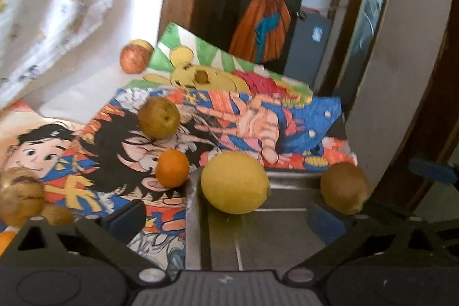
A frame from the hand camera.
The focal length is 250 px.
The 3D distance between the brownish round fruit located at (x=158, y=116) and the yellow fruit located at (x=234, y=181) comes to 12.8 centimeters.
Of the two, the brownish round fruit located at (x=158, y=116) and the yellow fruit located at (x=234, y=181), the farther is the brownish round fruit.
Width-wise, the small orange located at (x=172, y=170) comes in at 3.1 centimeters.
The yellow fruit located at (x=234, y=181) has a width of 5.7 centimeters.
